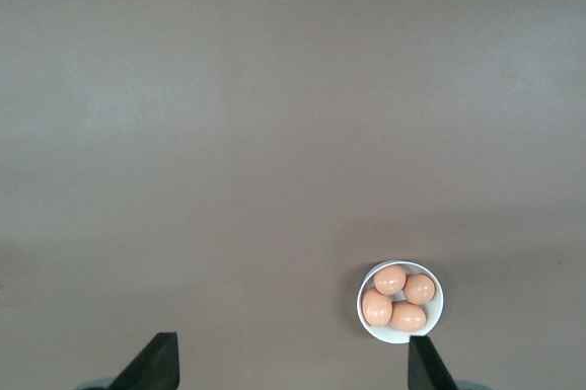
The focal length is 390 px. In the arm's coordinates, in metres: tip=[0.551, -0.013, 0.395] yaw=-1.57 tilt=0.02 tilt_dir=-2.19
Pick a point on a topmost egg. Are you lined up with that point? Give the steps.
Topmost egg: pixel (391, 278)
Going straight down, the gripper lands at: (308, 207)
Error right in the picture ≈ 0.111 m
Error up in the picture ≈ -0.090 m
Picture right, in the arm's axes = (cos(yaw), sin(yaw)) = (cos(-1.57), sin(-1.57)) = (0.001, -1.000)
Picture up, in the arm's axes = (-sin(yaw), cos(yaw)) = (1.000, 0.001)
Move = error right · picture right + error up · picture up = 0.111 · (0.001, -1.000) + (-0.090) · (1.000, 0.001) = (-0.090, -0.111) m
Goal = tip + move = (0.551, -0.013) + (-0.090, -0.111) = (0.461, -0.124) m
Distance to move = √((-0.090)² + (-0.111)²) = 0.143 m
Lined up (within 0.02 m)? 0.143 ≥ 0.02, so no
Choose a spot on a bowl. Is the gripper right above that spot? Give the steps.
Bowl: pixel (384, 333)
Going straight down, the gripper lands at: (308, 207)
Error right in the picture ≈ 0.103 m
Error up in the picture ≈ -0.172 m
Picture right, in the arm's axes = (cos(yaw), sin(yaw)) = (cos(-1.57), sin(-1.57)) = (0.001, -1.000)
Picture up, in the arm's axes = (-sin(yaw), cos(yaw)) = (1.000, 0.001)
Move = error right · picture right + error up · picture up = 0.103 · (0.001, -1.000) + (-0.172) · (1.000, 0.001) = (-0.172, -0.103) m
Goal = tip + move = (0.551, -0.013) + (-0.172, -0.103) = (0.379, -0.116) m
Distance to move = √((-0.172)² + (-0.103)²) = 0.200 m
Lined up (within 0.02 m)? 0.200 ≥ 0.02, so no
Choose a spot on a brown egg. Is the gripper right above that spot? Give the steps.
Brown egg: pixel (375, 305)
Going straight down, the gripper lands at: (308, 207)
Error right in the picture ≈ 0.090 m
Error up in the picture ≈ -0.129 m
Picture right, in the arm's axes = (cos(yaw), sin(yaw)) = (cos(-1.57), sin(-1.57)) = (0.001, -1.000)
Picture up, in the arm's axes = (-sin(yaw), cos(yaw)) = (1.000, 0.001)
Move = error right · picture right + error up · picture up = 0.090 · (0.001, -1.000) + (-0.129) · (1.000, 0.001) = (-0.129, -0.090) m
Goal = tip + move = (0.551, -0.013) + (-0.129, -0.090) = (0.422, -0.103) m
Distance to move = √((-0.129)² + (-0.090)²) = 0.157 m
Lined up (within 0.02 m)? 0.157 ≥ 0.02, so no
